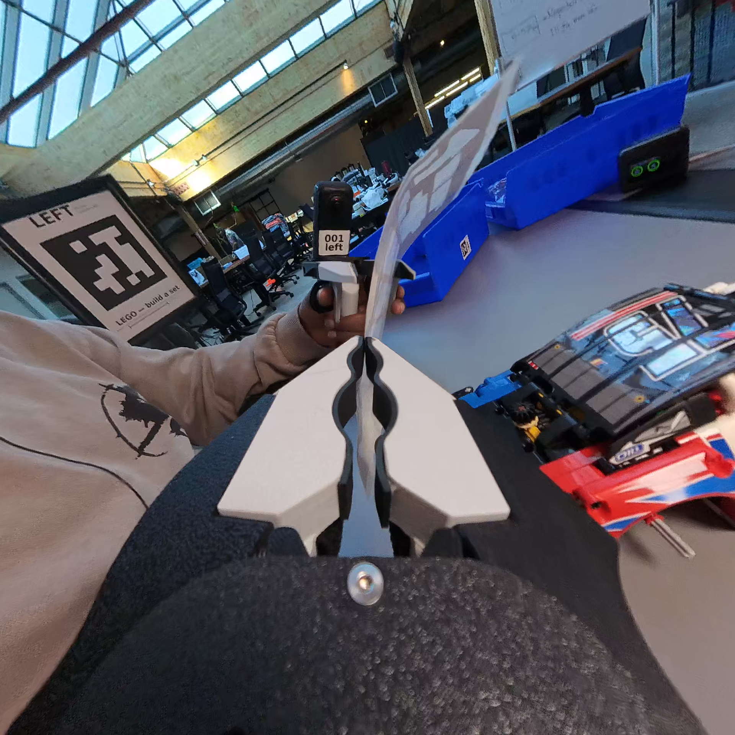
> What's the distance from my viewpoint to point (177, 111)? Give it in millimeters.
4118 mm
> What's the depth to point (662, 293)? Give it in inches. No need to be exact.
7 in
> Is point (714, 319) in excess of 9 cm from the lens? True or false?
True
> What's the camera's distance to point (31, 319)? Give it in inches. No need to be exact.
14 in
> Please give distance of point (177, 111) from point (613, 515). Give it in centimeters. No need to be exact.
592 cm
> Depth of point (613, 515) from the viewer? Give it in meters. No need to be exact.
0.13 m
